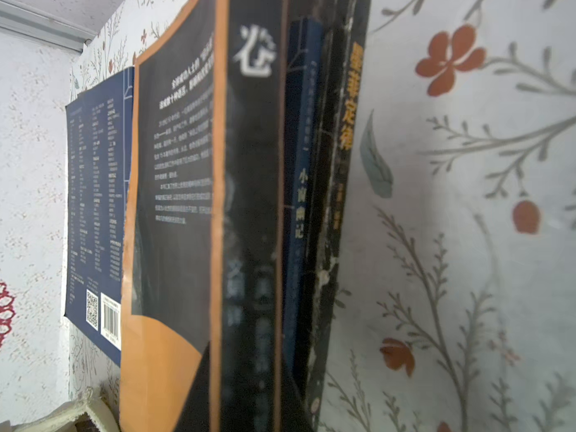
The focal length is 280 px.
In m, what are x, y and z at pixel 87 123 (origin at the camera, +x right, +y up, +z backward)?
(-0.161, 0.069, -0.197)

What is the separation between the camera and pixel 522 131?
0.090m

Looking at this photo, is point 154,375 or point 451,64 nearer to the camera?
point 451,64

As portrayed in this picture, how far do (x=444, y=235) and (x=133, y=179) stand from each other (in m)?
0.154

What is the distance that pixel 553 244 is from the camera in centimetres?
8.8

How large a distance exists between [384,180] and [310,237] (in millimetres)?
35

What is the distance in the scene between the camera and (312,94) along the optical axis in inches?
4.28

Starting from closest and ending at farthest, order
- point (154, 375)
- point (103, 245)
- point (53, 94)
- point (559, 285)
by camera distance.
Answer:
point (559, 285), point (154, 375), point (103, 245), point (53, 94)

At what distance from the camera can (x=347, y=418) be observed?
129mm

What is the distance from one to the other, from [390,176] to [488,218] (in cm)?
3.1

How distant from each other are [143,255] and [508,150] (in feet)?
0.523

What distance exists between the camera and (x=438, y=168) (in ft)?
0.338

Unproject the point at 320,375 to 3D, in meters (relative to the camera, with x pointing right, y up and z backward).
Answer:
(0.013, -0.066, -0.131)

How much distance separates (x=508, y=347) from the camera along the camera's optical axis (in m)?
0.095

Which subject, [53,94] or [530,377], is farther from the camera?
[53,94]

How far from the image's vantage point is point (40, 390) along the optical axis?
483 mm

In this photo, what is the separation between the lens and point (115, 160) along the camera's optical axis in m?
0.167

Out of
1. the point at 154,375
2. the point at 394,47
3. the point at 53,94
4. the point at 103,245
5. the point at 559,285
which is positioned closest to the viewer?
the point at 559,285

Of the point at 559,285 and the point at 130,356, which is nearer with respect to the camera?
the point at 559,285

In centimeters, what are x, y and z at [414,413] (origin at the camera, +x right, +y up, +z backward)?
(4.4, -6.6, -11.2)

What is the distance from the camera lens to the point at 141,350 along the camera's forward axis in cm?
15.5

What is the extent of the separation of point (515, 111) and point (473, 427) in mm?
92

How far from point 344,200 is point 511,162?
0.052 m
